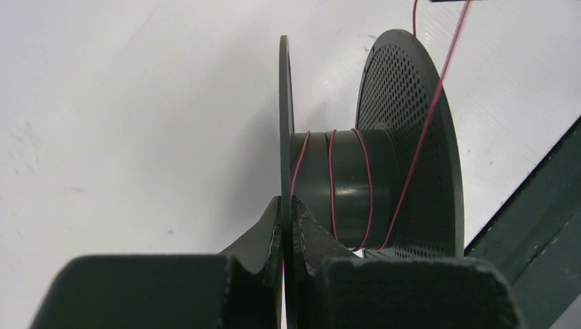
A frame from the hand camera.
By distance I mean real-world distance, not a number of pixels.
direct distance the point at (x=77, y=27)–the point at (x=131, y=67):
7.5 cm.
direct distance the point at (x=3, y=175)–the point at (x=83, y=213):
10.1 cm.
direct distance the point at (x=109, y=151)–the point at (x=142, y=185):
5.2 cm.
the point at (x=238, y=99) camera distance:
33.0 cm.
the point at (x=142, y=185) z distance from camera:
33.5 cm.
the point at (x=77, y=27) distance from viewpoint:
32.8 cm.
